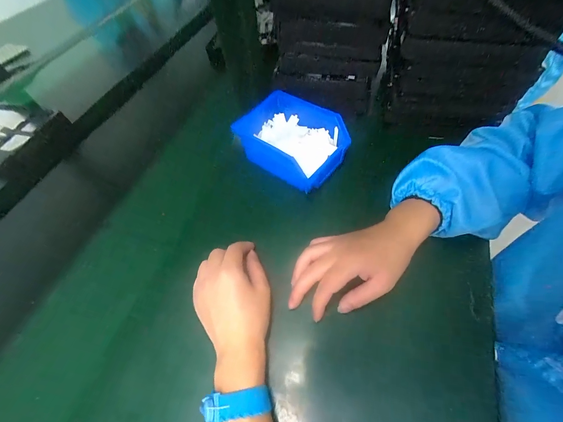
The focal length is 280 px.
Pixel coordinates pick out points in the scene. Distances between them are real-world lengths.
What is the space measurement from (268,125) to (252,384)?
13.88 inches

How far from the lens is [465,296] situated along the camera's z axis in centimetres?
31.6

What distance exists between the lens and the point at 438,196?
12.02 inches

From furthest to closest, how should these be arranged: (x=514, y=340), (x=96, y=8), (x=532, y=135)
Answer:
(x=96, y=8) > (x=532, y=135) > (x=514, y=340)

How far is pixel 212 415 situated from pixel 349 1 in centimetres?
38.4

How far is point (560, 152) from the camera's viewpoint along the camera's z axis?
28.6 centimetres

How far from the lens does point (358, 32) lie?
1.040 feet

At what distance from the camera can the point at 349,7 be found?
0.27m

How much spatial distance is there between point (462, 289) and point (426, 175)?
139 mm

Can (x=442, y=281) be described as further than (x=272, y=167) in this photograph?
No

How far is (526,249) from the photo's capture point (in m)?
0.30

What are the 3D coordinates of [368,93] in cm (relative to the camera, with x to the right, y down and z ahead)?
(14.5, -19.6, 45.8)

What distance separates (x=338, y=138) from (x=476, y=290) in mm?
256

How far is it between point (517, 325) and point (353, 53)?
36.3 cm

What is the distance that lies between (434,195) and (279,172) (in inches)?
7.95

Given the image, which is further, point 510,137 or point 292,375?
point 510,137

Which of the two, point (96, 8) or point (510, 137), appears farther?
point (96, 8)

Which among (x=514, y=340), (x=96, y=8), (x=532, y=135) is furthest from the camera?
(x=96, y=8)

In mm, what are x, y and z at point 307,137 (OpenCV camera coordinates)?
(39, -112, 423)

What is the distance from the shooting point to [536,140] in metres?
0.30

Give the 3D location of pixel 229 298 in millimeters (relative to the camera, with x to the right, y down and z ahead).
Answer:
(-50, 85, 268)

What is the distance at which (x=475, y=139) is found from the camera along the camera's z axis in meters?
0.34

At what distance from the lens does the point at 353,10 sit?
271 millimetres
